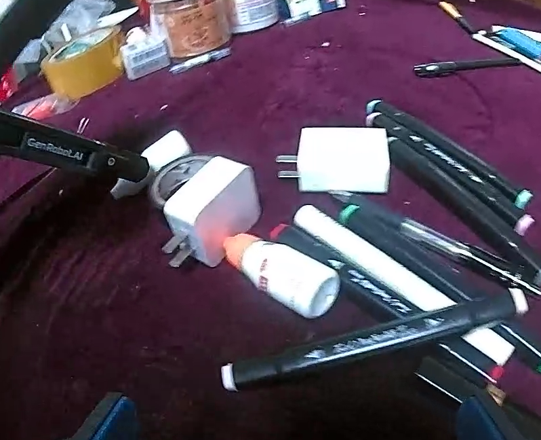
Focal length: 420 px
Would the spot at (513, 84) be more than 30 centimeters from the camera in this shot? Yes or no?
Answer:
Yes
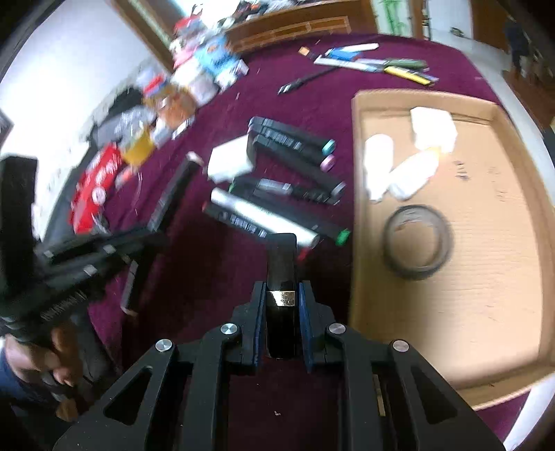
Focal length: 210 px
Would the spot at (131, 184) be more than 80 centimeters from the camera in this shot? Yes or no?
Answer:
No
